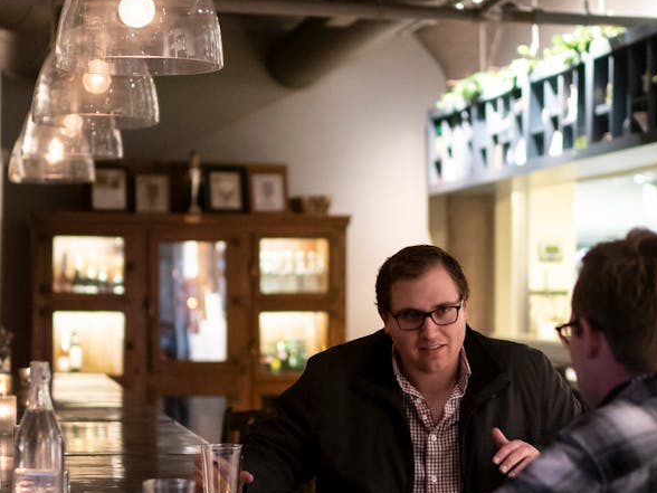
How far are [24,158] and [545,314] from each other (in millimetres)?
6920

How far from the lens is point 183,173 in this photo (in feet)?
41.4

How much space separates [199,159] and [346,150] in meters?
1.33

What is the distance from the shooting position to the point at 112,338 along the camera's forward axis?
12.1 meters

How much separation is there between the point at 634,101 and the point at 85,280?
4.88 metres

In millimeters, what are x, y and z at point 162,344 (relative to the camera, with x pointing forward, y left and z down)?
(12109, 1252, 741)

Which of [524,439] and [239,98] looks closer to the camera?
[524,439]

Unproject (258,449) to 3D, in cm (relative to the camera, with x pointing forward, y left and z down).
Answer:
(364, 16, 46)

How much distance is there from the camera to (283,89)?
13101mm

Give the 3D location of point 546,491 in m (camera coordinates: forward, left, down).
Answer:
(2.11, -0.29, 0.32)

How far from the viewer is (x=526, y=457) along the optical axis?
3.07 metres

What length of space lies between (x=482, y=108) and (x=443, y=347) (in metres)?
8.45

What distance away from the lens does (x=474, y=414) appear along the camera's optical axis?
11.6ft

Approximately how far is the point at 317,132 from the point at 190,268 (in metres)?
1.74

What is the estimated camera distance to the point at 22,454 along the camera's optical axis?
9.61 ft

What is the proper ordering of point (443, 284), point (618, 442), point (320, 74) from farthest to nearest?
point (320, 74), point (443, 284), point (618, 442)

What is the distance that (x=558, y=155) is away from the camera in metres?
10.1

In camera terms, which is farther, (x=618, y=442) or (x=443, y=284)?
(x=443, y=284)

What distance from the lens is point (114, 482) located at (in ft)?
12.6

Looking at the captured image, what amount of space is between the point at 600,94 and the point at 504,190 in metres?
3.17

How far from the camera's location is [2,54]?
11412 mm

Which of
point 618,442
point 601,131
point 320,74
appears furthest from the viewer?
point 320,74
